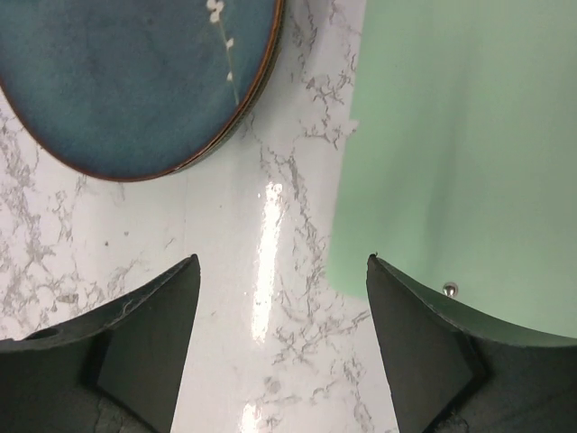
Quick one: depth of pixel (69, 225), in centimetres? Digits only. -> 29.2
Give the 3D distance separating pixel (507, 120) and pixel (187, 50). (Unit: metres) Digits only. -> 0.188
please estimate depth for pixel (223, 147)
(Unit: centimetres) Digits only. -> 23.9
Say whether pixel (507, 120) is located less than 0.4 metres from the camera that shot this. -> Yes
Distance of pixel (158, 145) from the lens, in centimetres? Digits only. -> 22.1
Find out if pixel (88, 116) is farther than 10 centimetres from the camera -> Yes
